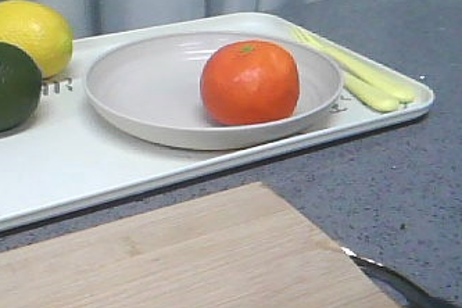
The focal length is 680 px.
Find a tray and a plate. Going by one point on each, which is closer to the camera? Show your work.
Tray: at (64, 164), depth ~ 45.8 cm
Plate: at (143, 85), depth ~ 57.3 cm
Depths: 45.8 < 57.3
Answer: tray
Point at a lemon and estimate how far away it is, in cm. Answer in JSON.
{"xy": [29, 25], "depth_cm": 54.2}
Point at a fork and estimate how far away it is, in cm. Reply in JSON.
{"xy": [385, 95], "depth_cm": 53.4}
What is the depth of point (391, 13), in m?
0.748
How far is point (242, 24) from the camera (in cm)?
69.8
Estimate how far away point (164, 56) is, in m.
0.602
